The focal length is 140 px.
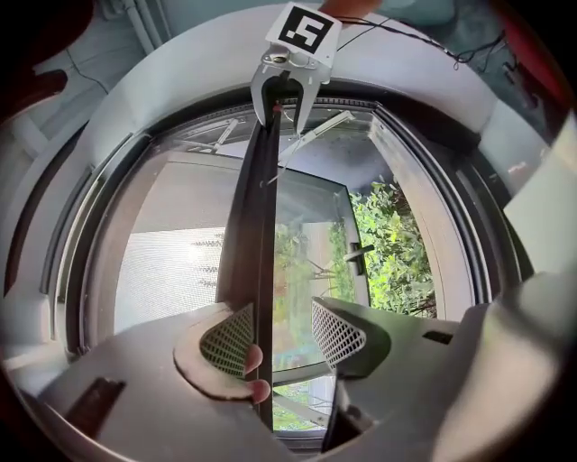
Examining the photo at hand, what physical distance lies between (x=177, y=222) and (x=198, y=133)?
294mm

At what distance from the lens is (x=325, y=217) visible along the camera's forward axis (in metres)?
0.530

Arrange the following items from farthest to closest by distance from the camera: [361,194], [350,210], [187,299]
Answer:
[361,194]
[350,210]
[187,299]

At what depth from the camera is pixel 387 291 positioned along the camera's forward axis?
43.2 cm

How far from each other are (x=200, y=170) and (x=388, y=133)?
61.5 cm

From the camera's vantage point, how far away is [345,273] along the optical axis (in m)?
0.453

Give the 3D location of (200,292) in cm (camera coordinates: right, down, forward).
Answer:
(-21.6, 15.5, 29.2)

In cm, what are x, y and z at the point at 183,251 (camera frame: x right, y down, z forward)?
(-28.1, 5.5, 31.7)

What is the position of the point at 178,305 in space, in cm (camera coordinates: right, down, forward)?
(-26.6, 18.3, 26.0)

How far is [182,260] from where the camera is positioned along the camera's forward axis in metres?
0.307

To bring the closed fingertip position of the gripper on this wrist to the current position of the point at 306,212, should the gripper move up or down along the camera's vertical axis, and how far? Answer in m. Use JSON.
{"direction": "up", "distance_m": 0.124}

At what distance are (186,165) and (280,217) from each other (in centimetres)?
41.8

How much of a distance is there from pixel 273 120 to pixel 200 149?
14.26 inches

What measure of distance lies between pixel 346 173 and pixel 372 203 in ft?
0.594

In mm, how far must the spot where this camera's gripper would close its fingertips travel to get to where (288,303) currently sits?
289

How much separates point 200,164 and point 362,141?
61.5cm

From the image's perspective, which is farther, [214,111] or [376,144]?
[376,144]

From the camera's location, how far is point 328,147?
0.444 m

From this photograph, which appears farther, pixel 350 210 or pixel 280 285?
pixel 350 210

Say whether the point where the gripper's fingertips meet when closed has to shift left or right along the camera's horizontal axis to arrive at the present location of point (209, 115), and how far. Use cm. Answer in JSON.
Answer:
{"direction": "left", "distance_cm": 22.7}

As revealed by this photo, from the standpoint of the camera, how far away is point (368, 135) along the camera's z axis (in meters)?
0.391

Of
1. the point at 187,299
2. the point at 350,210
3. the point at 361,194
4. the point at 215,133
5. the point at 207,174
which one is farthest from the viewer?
the point at 361,194

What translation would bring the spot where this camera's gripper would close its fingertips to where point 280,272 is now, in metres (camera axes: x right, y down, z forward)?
(-0.026, 0.068, 0.276)

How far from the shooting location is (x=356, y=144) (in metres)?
0.435

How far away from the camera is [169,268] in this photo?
28.6cm

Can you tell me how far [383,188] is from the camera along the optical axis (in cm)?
47.1

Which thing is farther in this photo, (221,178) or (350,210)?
(350,210)
